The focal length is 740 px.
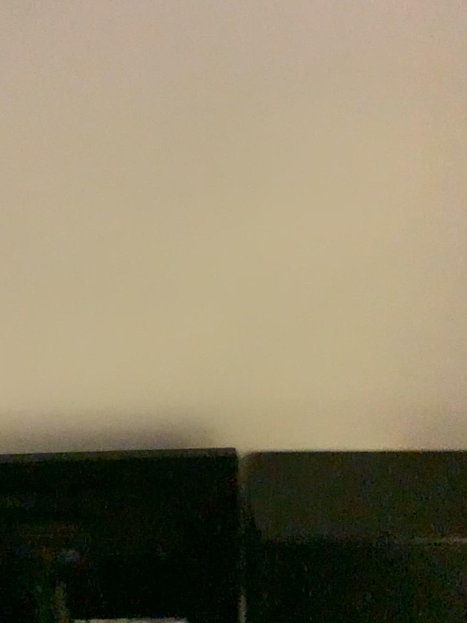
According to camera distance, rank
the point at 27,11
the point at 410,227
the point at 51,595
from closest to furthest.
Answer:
the point at 27,11 → the point at 410,227 → the point at 51,595

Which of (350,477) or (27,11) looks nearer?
(27,11)

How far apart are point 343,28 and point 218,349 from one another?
18.3 inches

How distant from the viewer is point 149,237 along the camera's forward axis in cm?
103

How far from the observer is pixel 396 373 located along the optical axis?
1.12m

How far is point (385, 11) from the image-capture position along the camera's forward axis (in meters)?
0.93

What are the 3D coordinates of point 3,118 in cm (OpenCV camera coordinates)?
(-30, -25, 97)

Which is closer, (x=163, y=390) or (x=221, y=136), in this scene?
(x=221, y=136)

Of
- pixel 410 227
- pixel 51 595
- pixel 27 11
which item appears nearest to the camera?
pixel 27 11

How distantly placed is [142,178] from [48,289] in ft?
0.70

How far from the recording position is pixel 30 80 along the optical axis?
3.11 ft

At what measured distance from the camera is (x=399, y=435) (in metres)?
1.16

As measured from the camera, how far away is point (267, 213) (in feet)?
3.35

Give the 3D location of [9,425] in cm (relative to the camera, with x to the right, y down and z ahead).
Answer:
(-35, 18, 114)

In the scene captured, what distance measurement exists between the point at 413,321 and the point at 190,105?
0.44 m

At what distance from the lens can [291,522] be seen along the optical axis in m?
1.15

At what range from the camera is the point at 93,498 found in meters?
1.07

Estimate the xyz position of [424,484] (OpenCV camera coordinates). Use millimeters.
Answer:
(294, 268, 1153)

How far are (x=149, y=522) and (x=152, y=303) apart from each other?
0.32 metres

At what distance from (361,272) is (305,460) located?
312 mm

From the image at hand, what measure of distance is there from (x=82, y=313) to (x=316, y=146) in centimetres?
40

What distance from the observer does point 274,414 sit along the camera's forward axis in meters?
1.15
